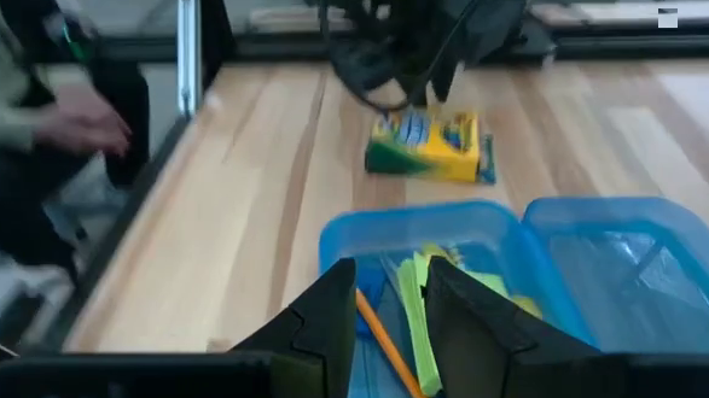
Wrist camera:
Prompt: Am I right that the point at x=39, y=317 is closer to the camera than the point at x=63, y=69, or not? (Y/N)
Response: Y.

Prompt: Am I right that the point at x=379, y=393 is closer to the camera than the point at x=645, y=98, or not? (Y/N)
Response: Y.

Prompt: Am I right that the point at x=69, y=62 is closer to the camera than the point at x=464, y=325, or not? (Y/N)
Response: N.

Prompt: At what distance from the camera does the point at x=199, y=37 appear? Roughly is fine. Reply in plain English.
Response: Maybe 47 cm.

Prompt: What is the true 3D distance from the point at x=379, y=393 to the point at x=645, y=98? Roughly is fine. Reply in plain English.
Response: That's roughly 44 cm.

